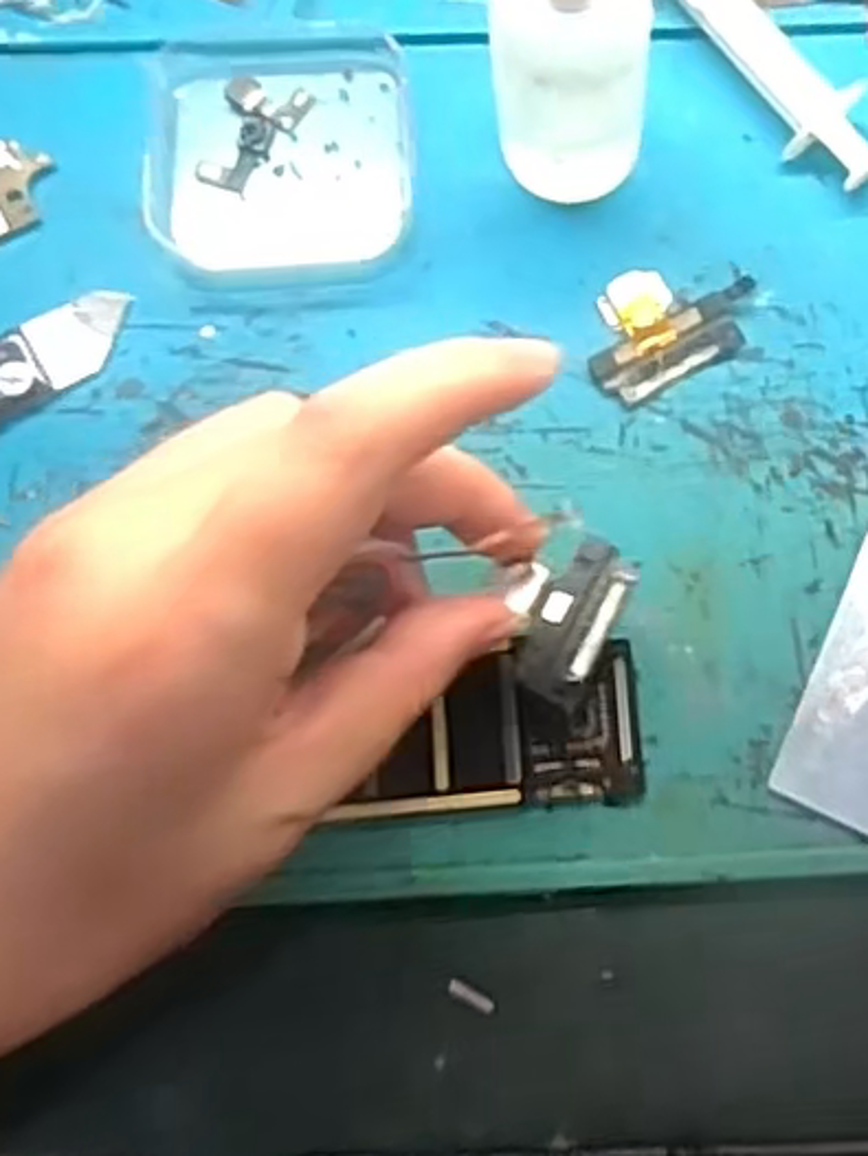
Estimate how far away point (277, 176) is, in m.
0.319
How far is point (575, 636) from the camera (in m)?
0.273
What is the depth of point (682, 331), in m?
0.315
